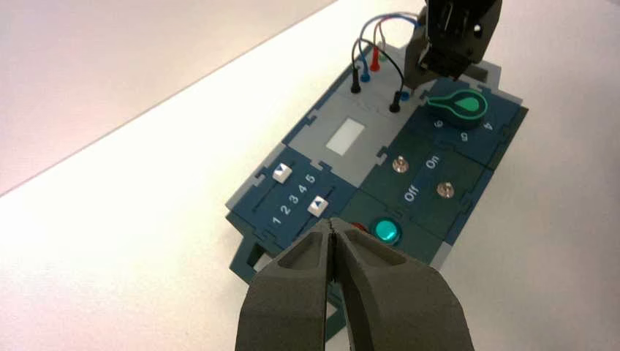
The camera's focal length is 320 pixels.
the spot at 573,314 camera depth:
34cm
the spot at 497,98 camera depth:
37cm
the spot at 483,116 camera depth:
35cm
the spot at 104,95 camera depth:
47cm
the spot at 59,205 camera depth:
46cm
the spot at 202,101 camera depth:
53cm
